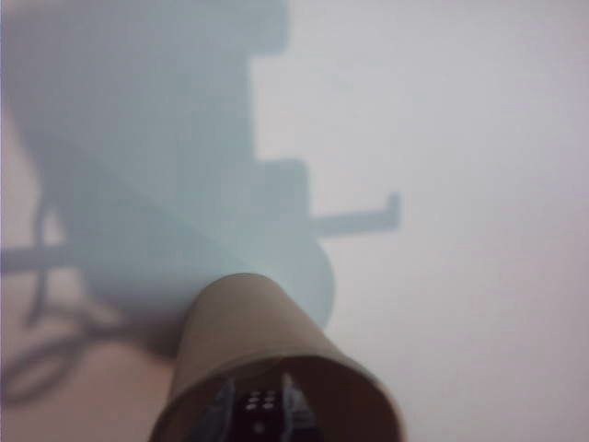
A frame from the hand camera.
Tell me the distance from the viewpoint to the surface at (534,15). around 209 mm
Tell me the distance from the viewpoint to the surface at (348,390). around 149 mm
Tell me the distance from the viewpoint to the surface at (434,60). around 201 mm
